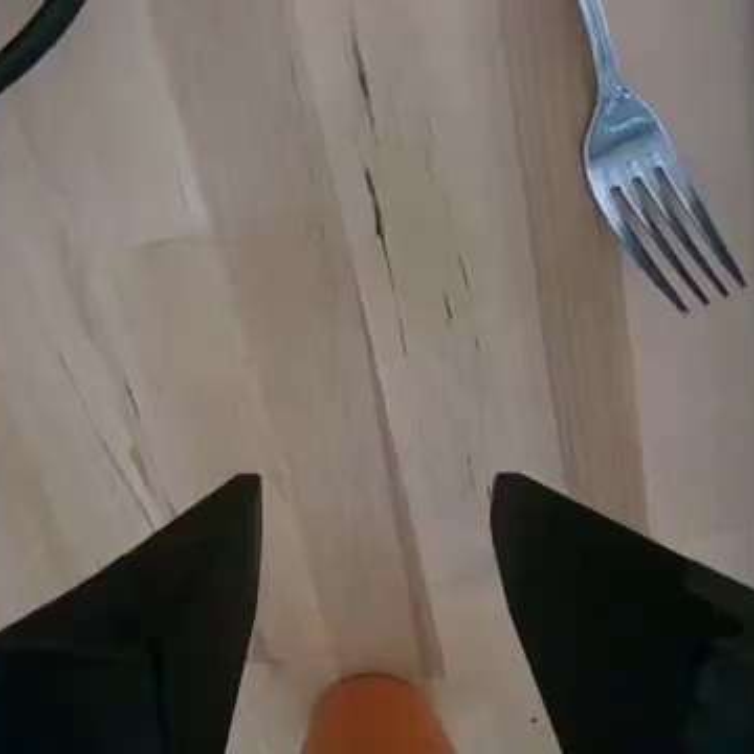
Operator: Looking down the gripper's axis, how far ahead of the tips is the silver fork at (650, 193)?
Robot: 13.2cm.
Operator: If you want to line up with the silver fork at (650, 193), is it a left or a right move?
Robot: From what I can see, right.
